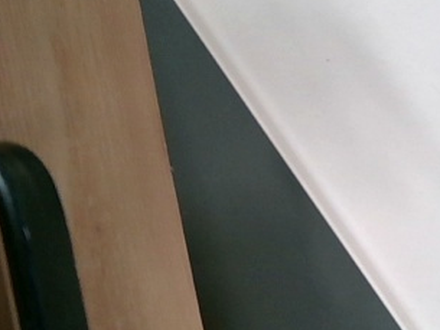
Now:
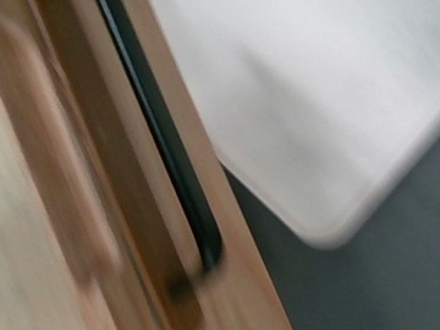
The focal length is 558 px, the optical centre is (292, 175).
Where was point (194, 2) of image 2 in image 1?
[367, 17]
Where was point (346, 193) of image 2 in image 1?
out of view
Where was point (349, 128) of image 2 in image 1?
out of view
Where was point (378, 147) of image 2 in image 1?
out of view
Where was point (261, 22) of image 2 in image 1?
out of view
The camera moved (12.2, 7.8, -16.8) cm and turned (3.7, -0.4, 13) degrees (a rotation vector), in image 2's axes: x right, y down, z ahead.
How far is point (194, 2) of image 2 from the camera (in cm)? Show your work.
Match in image 1: (367, 17)
Lens distortion: small
Corrected for the turn = (367, 17) rotated by (-3.7, 0.4, -13) degrees = (337, 42)
Disparity in x = 337 - 194 = 143 px
Pixels from centre = 337 - 292 = 45 px
Depth = (focal length · move right - pixels from centre · move ahead) / disparity = (558 · 12.2 - 45 · (-16.8)) / 143 = (6807.6 - (-756)) / 143 = 7563.6 / 143 = 52.9 cm
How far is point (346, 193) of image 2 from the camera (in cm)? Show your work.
Match in image 1: out of view, so can't triangulate
Depth by eye ≈ 49.6 cm
